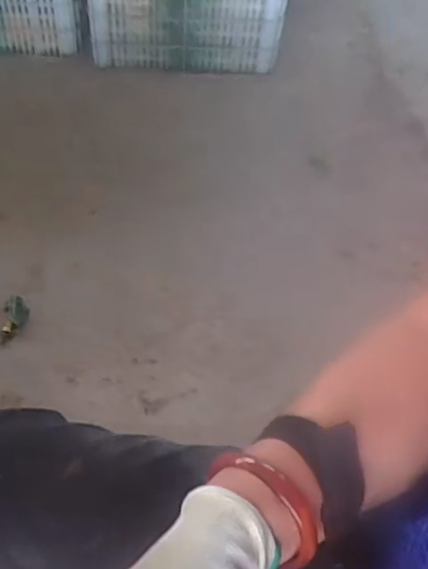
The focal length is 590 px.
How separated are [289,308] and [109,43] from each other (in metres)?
0.962

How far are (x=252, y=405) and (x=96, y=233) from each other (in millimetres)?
536

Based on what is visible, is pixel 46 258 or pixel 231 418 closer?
pixel 231 418

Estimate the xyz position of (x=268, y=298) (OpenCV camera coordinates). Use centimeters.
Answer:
(10.5, 2.7, 115.0)

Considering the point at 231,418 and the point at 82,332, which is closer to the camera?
the point at 231,418

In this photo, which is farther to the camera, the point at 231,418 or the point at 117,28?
the point at 117,28

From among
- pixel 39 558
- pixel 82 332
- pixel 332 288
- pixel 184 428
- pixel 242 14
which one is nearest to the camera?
pixel 39 558

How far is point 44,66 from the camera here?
1.604 metres

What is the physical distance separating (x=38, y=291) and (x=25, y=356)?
137 millimetres

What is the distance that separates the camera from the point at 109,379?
3.257ft

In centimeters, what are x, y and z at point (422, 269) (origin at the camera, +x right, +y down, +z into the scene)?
(41.8, -3.0, 122.8)

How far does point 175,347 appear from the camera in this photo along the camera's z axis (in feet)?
3.435

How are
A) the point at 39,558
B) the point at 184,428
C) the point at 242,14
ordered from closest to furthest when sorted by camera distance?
the point at 39,558 < the point at 184,428 < the point at 242,14

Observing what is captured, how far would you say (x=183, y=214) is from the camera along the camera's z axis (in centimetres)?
140.9

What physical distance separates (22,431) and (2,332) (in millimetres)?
636

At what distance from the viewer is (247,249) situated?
1173 mm

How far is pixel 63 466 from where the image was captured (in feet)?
1.344

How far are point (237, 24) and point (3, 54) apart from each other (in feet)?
2.165

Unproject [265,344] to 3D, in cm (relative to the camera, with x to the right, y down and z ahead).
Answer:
(9.4, 11.1, 109.2)

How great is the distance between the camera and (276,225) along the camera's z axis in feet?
3.892

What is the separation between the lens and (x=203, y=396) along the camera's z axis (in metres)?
0.994

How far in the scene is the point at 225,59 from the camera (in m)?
1.713

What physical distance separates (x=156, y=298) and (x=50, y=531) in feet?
2.482
